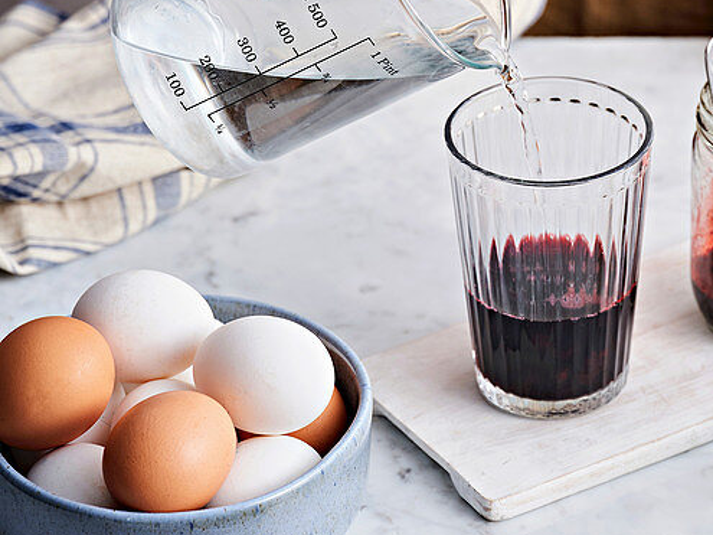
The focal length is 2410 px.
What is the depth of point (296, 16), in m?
0.921
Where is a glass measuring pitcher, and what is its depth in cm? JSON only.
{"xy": [307, 5], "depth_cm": 91.9}
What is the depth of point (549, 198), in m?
0.965
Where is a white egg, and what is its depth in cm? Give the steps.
Location: (146, 322)
Edge pixels: (82, 293), (199, 345)
Apparent span = sqrt((199 - 82)**2 + (345 - 293)**2) = 128 px
Physical span ~ 4.9 cm
Depth = focal length * physical span / apparent span = 2410 * 4.9 / 128 = 92.3 cm
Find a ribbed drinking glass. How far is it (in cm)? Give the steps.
Location: (549, 238)
Edge pixels: (549, 77), (552, 416)
Apparent span = sqrt((552 - 549)**2 + (416 - 77)**2) = 339 px
Physical span ~ 13.9 cm
Depth = focal length * physical span / apparent span = 2410 * 13.9 / 339 = 98.8 cm
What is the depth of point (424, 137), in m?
1.228
